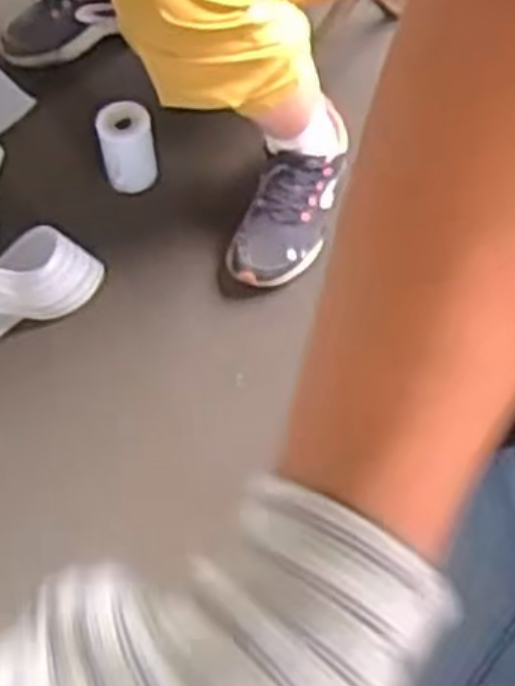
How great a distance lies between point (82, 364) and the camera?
130.6cm

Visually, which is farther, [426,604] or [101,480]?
[101,480]

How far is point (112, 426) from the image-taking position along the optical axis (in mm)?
1269

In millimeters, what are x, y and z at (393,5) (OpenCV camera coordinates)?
(187, -469, 1533)

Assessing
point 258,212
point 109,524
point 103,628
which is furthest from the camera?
point 258,212

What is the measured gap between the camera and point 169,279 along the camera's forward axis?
1.36 metres

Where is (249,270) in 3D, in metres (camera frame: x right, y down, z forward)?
(-0.011, -0.089, 1.335)

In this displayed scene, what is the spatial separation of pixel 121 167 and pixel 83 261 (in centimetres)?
16.1

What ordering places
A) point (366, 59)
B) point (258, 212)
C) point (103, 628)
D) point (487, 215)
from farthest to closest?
point (366, 59), point (258, 212), point (487, 215), point (103, 628)

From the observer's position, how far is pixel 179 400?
1.28 m

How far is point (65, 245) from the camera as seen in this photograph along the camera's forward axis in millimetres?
1304

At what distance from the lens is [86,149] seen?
1517 mm

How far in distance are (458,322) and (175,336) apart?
1110 mm

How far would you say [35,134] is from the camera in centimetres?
148.5

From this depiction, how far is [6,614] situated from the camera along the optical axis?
3.674 ft

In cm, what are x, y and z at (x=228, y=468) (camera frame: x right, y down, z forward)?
(-3.5, 14.6, 124.3)

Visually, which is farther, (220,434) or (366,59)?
(366,59)

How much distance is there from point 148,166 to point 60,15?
11.40 inches

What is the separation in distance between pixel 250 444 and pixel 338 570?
3.449ft

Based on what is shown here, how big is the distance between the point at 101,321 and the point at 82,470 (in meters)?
0.20

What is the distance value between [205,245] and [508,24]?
116.6cm

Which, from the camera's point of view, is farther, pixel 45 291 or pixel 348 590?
pixel 45 291

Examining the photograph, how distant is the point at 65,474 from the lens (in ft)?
4.05
